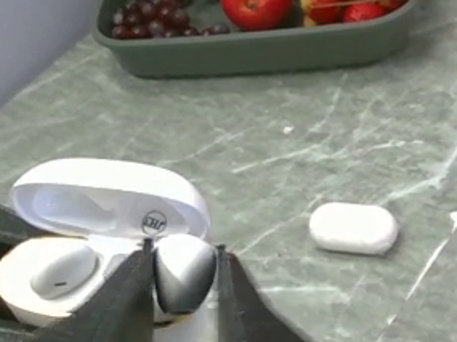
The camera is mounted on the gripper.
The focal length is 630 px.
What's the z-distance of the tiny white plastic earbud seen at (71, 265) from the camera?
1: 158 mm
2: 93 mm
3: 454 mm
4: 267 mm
1
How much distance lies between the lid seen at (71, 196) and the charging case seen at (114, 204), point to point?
11 mm
